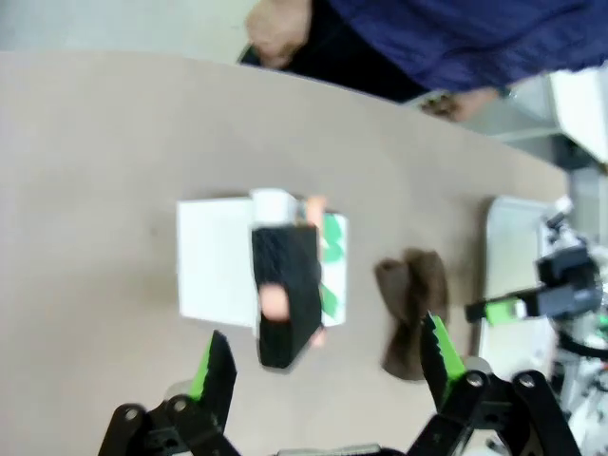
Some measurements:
Check: the roller @ (x=285, y=285) nearer than 8 centimetres to camera? Return a boolean.
False
If I drew a straight line from point (x=240, y=12) to the roller @ (x=285, y=285), how long would it be? In cm, please. Reply in plain English.
The vector from point (x=240, y=12) to the roller @ (x=285, y=285) has a length of 128.4 centimetres.
How far back from the lens is point (x=219, y=301)? In cm, please. Reply in plain English.
Point (x=219, y=301) appears at a camera distance of 27.2 centimetres.
What depth would a depth sensor at the camera report for point (x=240, y=12)? In cm, please. Reply in plain English.
The estimated depth of point (x=240, y=12) from the camera is 106.5 centimetres.
How much farther away does point (x=444, y=46) sit than point (x=563, y=262)? In cm, please. Reply in plain English.
The depth of point (x=444, y=46) exceeds that of point (x=563, y=262) by 5.6 centimetres.
